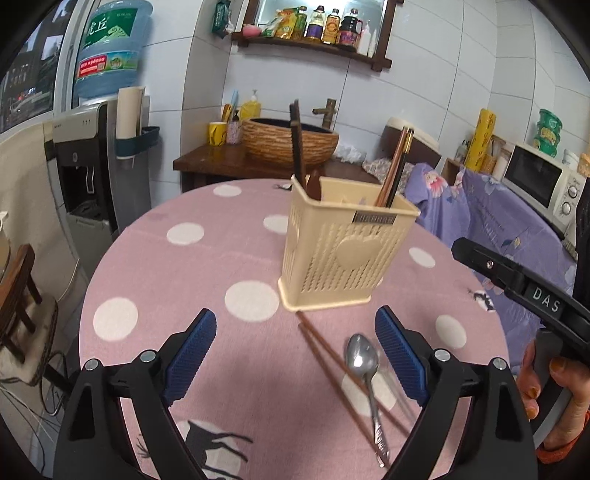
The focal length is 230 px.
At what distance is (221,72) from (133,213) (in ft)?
2.465

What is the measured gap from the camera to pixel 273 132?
65.6 centimetres

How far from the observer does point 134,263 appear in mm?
285

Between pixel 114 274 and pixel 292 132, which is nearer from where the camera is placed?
pixel 292 132

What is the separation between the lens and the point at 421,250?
1.551 ft

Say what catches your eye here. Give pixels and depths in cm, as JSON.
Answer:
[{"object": "holder", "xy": [343, 251], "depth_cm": 23.3}, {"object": "worktop", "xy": [155, 273], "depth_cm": 28.1}]

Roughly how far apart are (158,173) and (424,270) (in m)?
0.971

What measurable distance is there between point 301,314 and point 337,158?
0.906 m

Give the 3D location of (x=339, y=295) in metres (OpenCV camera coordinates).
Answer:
(0.058, 0.063, 0.289)

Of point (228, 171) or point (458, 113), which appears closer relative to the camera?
point (228, 171)

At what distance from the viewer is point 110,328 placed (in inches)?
7.57

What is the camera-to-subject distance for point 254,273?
1.064ft

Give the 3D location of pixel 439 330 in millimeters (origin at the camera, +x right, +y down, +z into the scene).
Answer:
(226, 129, 285)

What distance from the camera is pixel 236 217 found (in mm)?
441

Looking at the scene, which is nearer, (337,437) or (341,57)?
(337,437)

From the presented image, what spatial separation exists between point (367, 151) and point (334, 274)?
102.0 centimetres

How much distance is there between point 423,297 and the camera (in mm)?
344

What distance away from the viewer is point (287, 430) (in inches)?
6.27
